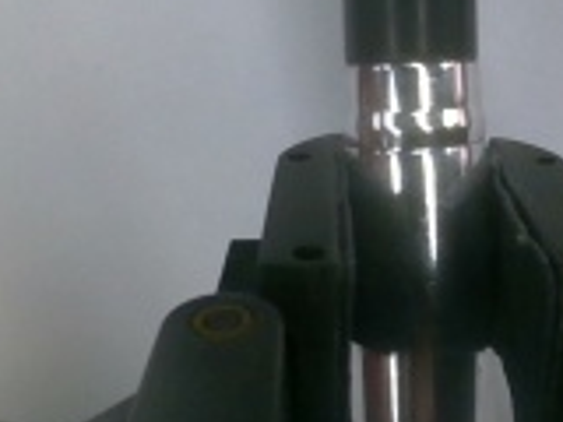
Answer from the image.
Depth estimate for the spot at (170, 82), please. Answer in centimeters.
The camera is 15.7 cm from the spot at (170, 82).
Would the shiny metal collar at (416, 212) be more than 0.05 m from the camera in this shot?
yes
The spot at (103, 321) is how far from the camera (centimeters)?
I'd say 15.5 cm.
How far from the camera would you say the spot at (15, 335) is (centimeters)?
Somewhere near 15.8 cm.
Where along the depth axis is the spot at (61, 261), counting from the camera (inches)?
Roughly 6.2 in.
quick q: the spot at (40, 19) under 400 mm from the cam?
yes
